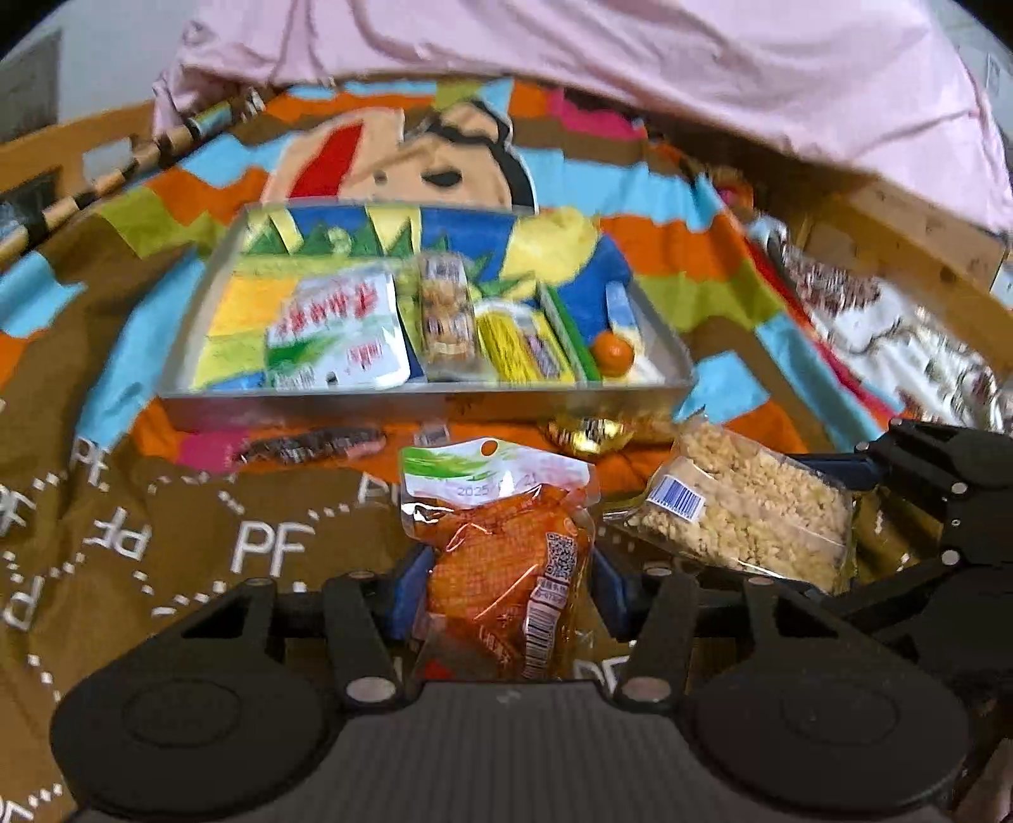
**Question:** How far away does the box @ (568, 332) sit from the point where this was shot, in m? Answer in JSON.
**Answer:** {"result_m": 0.341}

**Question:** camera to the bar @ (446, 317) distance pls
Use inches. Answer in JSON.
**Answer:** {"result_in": 11.7}

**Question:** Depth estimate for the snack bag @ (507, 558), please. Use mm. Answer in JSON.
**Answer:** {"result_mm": 137}

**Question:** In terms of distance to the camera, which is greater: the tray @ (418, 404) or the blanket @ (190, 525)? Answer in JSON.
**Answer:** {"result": "tray"}

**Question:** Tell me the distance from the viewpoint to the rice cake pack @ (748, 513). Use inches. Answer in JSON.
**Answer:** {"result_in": 6.9}

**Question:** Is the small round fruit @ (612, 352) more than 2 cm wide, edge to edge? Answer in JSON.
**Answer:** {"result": true}

